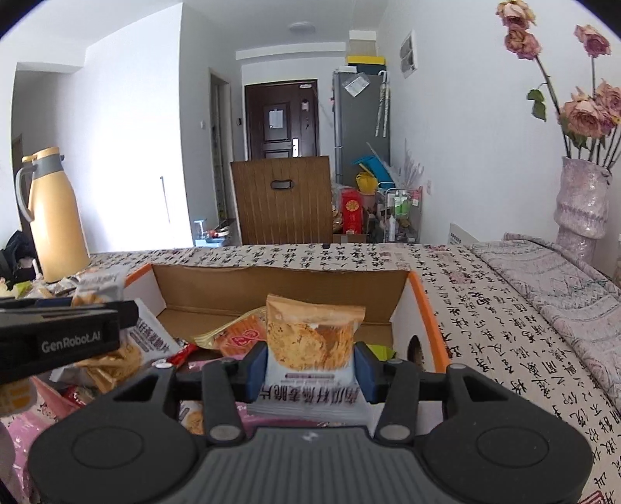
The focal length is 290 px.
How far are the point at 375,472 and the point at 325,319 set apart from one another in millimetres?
108

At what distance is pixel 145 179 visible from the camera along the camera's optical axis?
7.690 ft

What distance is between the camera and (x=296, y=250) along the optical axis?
0.555m

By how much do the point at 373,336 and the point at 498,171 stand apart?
0.962 metres

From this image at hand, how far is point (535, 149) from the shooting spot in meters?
0.616

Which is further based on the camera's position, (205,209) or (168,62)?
(205,209)

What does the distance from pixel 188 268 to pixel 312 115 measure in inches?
173.48

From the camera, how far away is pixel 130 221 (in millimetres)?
2532

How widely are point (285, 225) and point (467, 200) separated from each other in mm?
829

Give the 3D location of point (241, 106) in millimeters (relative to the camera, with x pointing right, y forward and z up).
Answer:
(-1077, 3772, 2667)

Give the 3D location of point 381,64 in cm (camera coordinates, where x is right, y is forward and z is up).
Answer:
(70.9, 226.6, 219.0)

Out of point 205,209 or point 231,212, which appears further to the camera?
point 231,212

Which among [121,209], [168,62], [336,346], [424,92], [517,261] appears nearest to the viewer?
[336,346]

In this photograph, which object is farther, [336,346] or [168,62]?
[168,62]

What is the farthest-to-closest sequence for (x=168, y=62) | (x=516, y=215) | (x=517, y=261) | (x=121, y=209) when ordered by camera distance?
(x=121, y=209) > (x=168, y=62) > (x=516, y=215) > (x=517, y=261)

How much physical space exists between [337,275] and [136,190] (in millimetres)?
2877

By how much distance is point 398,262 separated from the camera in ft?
1.610

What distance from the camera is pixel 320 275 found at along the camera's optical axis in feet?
0.993

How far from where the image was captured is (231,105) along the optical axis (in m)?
3.374

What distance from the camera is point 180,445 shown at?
4.8 cm

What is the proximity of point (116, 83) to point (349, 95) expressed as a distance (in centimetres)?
237.8

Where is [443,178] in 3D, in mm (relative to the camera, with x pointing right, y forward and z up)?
(719, 1396, 555)

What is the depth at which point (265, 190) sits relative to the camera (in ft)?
3.423
